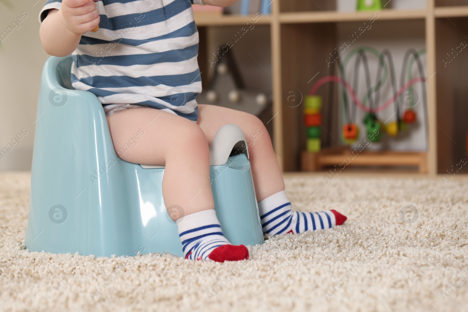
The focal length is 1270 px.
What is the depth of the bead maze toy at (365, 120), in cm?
264.8
